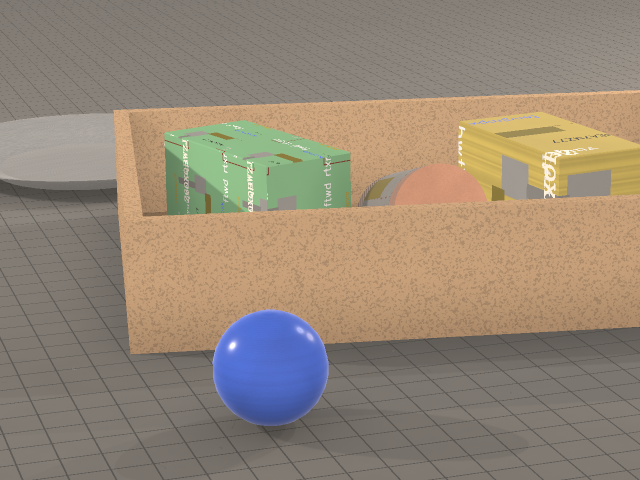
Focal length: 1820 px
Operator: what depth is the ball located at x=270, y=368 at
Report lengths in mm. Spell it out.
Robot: eight hundred fifty-nine millimetres
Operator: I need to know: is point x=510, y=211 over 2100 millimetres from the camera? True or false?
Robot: false
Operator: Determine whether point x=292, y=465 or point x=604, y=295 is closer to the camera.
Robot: point x=292, y=465
